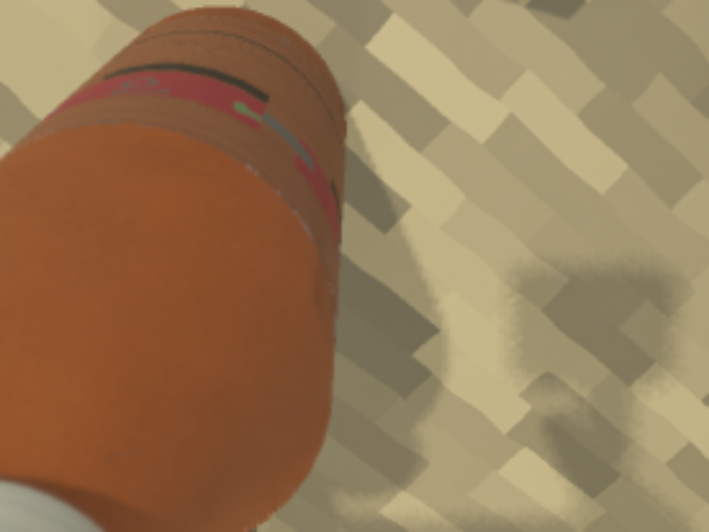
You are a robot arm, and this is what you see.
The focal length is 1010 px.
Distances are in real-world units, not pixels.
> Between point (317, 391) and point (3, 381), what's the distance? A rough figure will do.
approximately 2 inches
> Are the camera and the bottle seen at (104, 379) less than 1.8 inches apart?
no
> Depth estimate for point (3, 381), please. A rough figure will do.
approximately 4 inches
